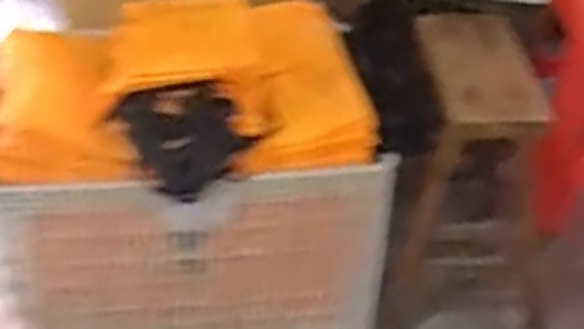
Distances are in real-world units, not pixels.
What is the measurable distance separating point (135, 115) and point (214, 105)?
4.51 inches

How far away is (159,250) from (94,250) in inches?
3.89

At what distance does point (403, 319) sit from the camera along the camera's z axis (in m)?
1.673

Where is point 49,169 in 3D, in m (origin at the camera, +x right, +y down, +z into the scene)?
(-0.343, 0.007, 1.425)

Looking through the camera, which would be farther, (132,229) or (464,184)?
(464,184)

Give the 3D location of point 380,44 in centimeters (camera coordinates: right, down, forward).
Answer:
(16.8, -23.0, 189.6)

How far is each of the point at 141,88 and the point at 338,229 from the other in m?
0.361

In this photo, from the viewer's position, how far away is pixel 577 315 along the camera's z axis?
1618 millimetres

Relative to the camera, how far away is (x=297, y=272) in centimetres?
155.6

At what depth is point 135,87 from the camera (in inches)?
57.29

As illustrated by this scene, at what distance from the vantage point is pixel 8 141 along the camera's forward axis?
55.38 inches

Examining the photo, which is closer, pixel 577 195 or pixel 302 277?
pixel 302 277

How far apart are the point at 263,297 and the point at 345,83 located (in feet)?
1.193

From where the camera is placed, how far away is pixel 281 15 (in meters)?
1.612

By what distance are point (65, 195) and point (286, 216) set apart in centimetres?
32.3

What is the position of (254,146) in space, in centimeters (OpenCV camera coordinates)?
(-5.4, -2.6, 143.8)

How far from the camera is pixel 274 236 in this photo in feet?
4.956

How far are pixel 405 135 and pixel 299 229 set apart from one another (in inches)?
10.03

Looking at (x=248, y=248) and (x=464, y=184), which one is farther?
(x=464, y=184)

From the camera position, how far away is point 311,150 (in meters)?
1.436

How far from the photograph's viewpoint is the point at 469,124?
1.463 metres

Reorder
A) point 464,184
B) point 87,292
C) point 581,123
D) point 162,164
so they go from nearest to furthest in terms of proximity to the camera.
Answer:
point 162,164 < point 87,292 < point 581,123 < point 464,184

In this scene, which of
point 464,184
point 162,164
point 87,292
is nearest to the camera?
point 162,164
